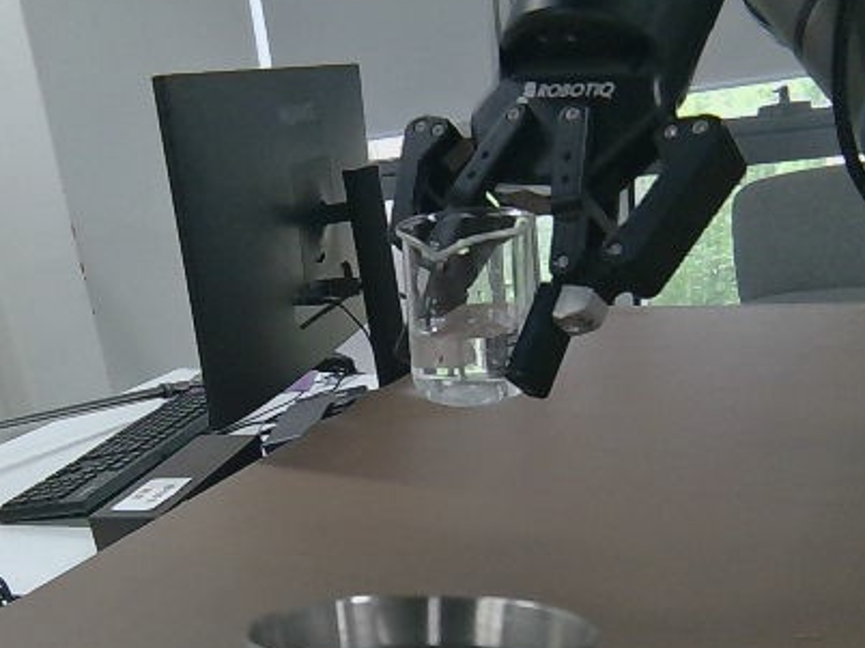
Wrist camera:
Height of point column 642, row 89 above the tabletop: 11 inches
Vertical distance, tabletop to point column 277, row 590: 0 inches
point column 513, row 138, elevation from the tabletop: 11 inches
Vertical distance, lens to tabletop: 12 inches
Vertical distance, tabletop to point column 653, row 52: 12 inches
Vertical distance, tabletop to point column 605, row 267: 9 inches
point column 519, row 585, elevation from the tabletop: 0 inches
